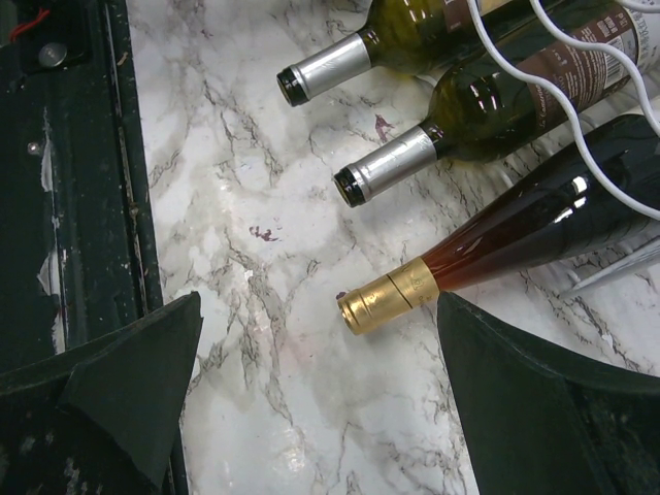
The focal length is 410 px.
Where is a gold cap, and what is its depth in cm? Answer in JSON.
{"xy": [406, 288], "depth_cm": 25.6}
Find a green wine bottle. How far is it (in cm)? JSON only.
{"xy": [410, 36], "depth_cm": 29.3}
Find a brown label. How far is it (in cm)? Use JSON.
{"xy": [588, 76], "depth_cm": 25.7}
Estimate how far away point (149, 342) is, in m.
0.108
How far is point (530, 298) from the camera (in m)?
0.291
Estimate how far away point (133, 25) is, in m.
0.405
